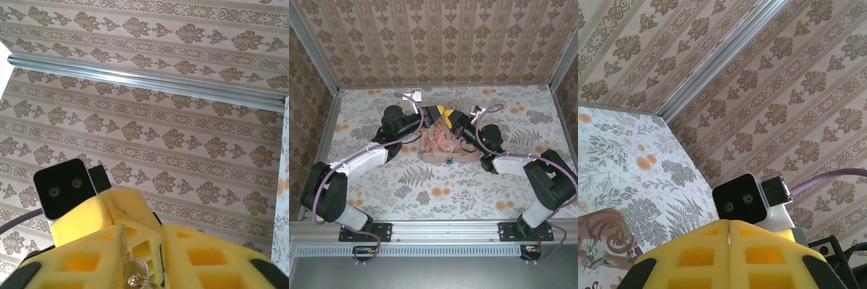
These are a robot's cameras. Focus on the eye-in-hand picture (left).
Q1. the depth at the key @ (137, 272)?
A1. 10.2 cm.

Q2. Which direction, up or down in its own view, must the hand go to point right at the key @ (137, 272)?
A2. Down.

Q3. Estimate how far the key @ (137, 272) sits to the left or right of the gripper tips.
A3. 0.3 cm to the left.

